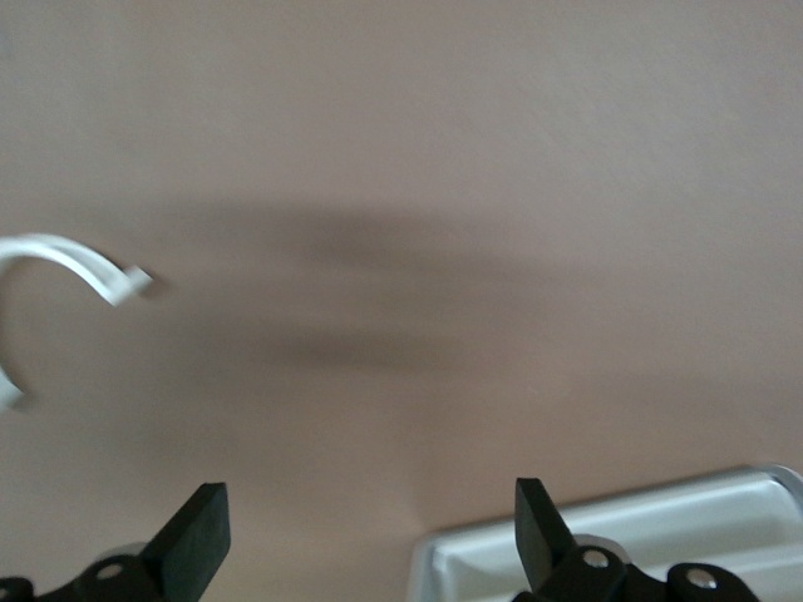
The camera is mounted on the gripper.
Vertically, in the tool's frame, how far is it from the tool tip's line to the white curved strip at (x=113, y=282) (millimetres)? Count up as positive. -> 62
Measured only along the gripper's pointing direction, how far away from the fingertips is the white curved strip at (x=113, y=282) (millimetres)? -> 205
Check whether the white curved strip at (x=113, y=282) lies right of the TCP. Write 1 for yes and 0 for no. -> 0
